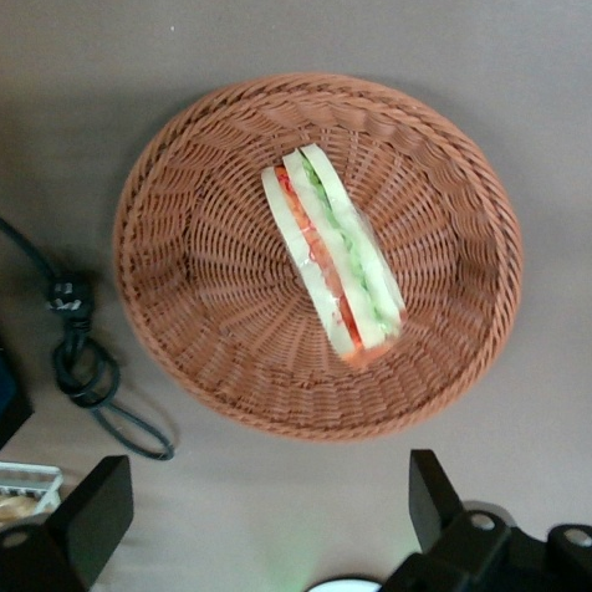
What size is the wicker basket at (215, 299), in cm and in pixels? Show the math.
Physical size ≈ 28.4 cm
Opposite edges: (116, 256), (520, 256)
Apparent size = 520 - 116 = 404 px
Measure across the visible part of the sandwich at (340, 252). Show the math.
Physical size ≈ 4.9 cm
Opposite edges: (299, 272), (373, 237)
Apparent size = sqrt((373 - 299)^2 + (272 - 237)^2) = 82 px
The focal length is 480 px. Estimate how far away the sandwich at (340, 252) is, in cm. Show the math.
Depth = focal length * physical size / apparent size = 480 * 4.9 / 82 = 28.7 cm
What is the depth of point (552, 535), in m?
0.10
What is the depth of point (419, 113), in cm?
28.6
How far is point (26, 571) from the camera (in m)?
0.10
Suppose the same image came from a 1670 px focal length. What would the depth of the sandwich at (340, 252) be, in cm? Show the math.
Depth = focal length * physical size / apparent size = 1670 * 4.9 / 82 = 99.8 cm
